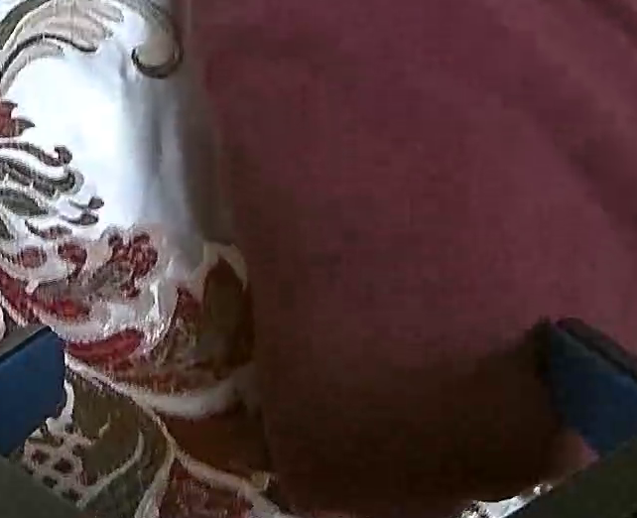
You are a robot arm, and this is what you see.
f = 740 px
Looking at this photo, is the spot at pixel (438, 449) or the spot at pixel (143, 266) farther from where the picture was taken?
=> spot at pixel (143, 266)
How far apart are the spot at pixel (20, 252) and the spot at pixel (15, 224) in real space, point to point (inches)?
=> 0.3
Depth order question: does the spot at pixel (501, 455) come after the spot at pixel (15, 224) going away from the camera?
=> No
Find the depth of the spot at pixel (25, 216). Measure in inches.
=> 7.5
